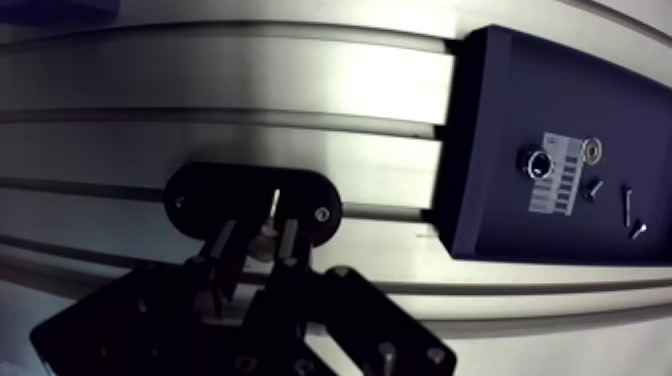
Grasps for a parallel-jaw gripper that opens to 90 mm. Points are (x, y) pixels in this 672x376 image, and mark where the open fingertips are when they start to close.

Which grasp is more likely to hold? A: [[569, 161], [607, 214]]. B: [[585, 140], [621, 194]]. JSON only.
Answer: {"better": "A", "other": "misses"}

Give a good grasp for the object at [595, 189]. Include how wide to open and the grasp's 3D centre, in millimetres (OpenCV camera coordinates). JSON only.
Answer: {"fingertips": [[577, 175], [601, 200]], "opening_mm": 30, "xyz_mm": [169, -7, 210]}

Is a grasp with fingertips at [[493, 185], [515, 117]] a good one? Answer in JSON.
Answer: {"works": false, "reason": "misses"}

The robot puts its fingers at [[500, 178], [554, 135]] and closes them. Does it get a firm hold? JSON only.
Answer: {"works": true}

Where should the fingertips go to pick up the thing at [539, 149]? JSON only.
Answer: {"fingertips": [[522, 193], [541, 126]]}

